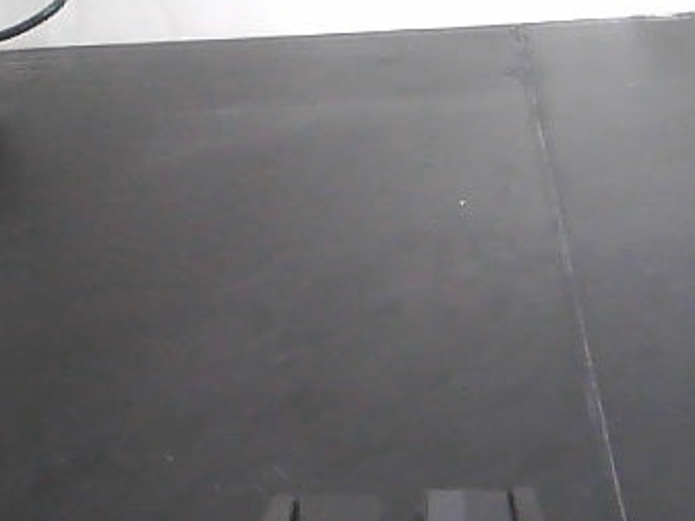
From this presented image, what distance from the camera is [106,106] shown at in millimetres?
738

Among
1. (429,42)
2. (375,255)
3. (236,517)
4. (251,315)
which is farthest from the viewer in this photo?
(429,42)

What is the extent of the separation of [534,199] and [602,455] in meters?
0.21

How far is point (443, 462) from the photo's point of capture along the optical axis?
1.205ft

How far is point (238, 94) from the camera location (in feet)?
2.42

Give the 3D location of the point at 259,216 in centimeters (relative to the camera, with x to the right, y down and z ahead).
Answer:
(-4.8, -2.4, 56.3)

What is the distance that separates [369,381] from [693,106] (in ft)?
1.12

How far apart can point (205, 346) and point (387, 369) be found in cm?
8.5

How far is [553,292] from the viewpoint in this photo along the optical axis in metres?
0.46

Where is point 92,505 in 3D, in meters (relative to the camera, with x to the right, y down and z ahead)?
(-0.091, 0.087, 0.365)

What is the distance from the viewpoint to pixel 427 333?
443mm

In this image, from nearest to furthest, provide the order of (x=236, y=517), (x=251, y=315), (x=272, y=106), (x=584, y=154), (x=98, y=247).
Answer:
1. (x=236, y=517)
2. (x=251, y=315)
3. (x=98, y=247)
4. (x=584, y=154)
5. (x=272, y=106)

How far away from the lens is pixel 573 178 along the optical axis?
56.5cm

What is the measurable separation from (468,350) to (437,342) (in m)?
0.01

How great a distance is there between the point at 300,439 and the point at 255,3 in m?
0.53

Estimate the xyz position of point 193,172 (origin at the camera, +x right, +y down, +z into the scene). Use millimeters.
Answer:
(-93, -53, 624)

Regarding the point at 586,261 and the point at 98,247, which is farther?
the point at 98,247

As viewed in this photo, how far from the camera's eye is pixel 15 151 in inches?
26.67

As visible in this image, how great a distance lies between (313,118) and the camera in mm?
683

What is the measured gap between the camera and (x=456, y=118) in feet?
2.17

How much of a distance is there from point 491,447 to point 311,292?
5.61 inches

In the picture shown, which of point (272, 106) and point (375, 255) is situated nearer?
point (375, 255)

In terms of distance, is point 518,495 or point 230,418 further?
point 230,418
